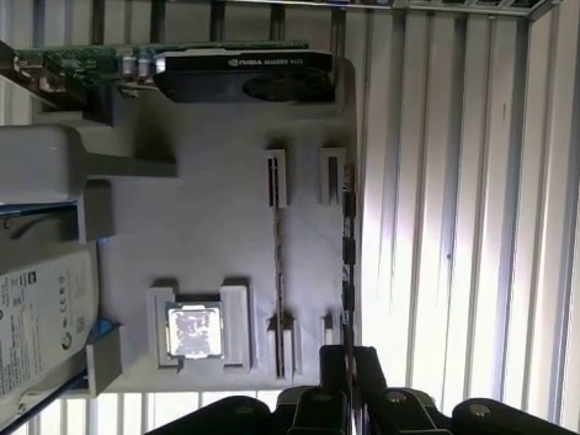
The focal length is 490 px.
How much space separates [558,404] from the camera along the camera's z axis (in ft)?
1.06

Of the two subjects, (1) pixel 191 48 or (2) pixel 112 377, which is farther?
(2) pixel 112 377

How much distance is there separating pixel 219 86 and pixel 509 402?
0.28 metres

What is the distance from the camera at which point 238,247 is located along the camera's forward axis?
31.7 centimetres

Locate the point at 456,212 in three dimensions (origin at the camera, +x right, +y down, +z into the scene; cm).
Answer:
(10.9, -0.3, 31.3)

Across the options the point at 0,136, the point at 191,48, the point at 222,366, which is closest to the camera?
the point at 0,136

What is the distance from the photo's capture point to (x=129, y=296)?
0.33 metres

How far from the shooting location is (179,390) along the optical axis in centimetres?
33.0

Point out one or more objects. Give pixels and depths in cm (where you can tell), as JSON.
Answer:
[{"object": "ram", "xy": [347, 242]}, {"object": "tray", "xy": [214, 232], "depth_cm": 31.7}]

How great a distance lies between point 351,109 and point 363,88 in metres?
0.02

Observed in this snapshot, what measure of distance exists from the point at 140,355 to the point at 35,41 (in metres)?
0.22

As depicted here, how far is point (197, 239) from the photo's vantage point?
318 mm

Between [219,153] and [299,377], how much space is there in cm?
15.5

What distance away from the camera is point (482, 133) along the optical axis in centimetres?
30.8

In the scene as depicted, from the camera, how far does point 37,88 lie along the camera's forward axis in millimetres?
256

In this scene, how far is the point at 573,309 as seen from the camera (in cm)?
31.6

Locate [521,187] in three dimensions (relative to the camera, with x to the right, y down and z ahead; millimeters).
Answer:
(152, -19, 310)

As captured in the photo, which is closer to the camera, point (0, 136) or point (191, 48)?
point (0, 136)
